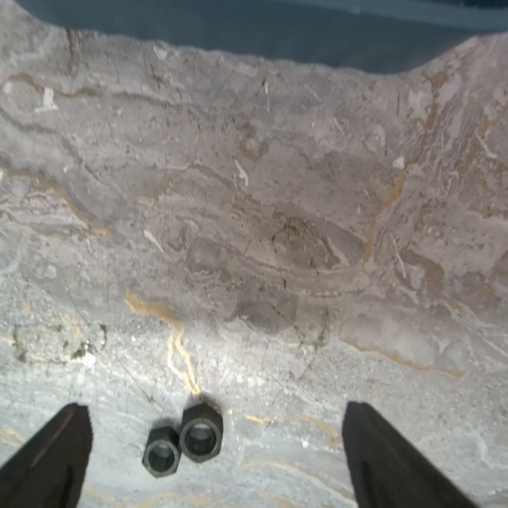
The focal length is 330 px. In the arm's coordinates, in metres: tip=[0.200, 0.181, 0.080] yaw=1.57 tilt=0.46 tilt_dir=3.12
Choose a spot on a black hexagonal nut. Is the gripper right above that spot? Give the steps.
Black hexagonal nut: at (201, 425)
Going straight down, the gripper lands at: (221, 338)
Offset right in the image ≈ -0.010 m
Offset up in the image ≈ -0.040 m
Image right, in the arm's axes = (cos(yaw), sin(yaw)) = (cos(1.57), sin(1.57)) = (0.001, 1.000)
Image up, in the arm's axes = (-sin(yaw), cos(yaw)) = (-1.000, 0.001)
Move = offset right × image right + offset up × image up = -0.010 × (0.001, 1.000) + (-0.040) × (-1.000, 0.001) = (0.040, -0.010) m
Target = tip + move = (0.200, 0.181) + (0.040, -0.010) = (0.240, 0.171) m
Length of the move = √(0.040² + (-0.010)²) = 0.041 m
Lined up (within 0.02 m)? 0.041 ≥ 0.02, so no
